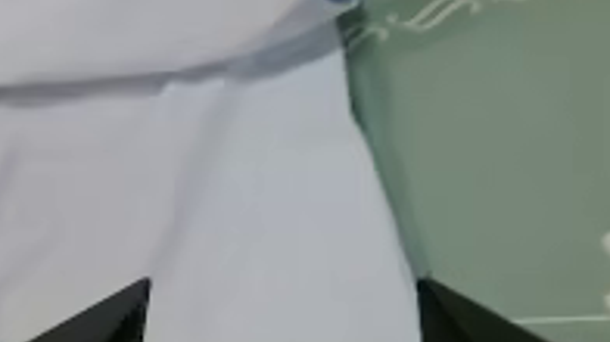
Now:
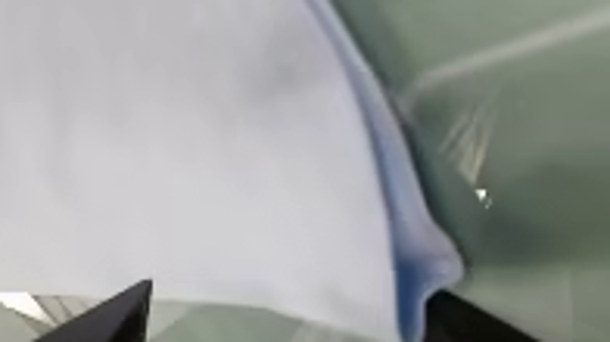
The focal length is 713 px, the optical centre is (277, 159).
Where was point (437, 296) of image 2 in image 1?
on the gripper
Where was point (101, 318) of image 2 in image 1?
on the gripper
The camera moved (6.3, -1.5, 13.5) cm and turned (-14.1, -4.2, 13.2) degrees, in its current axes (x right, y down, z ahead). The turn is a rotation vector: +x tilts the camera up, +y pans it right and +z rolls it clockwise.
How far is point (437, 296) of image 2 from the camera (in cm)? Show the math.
Match in image 1: it moves with the camera, so can't triangulate
Depth by eye ≈ 17.8 cm
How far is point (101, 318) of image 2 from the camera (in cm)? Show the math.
Match in image 1: it moves with the camera, so can't triangulate
Depth by eye ≈ 16.4 cm
